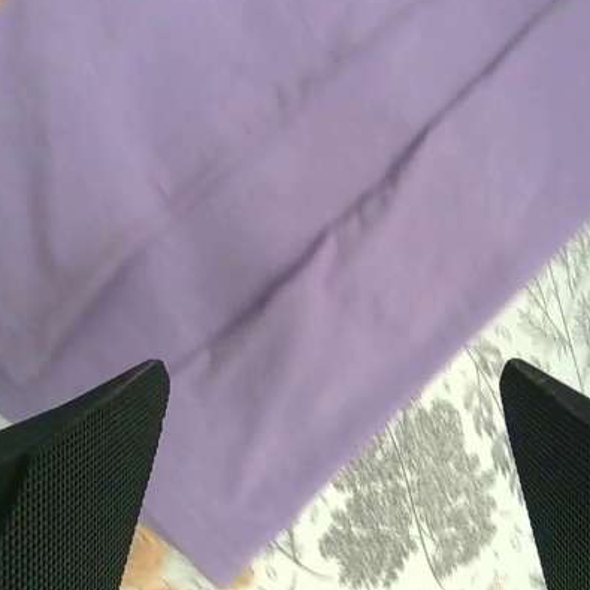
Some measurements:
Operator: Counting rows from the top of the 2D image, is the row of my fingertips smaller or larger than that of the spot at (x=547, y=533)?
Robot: smaller
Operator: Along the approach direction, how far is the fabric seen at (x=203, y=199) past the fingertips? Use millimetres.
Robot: 131
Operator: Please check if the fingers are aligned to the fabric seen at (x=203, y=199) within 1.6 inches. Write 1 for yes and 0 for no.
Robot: 0
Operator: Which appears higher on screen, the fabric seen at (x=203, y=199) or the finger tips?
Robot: the fabric seen at (x=203, y=199)
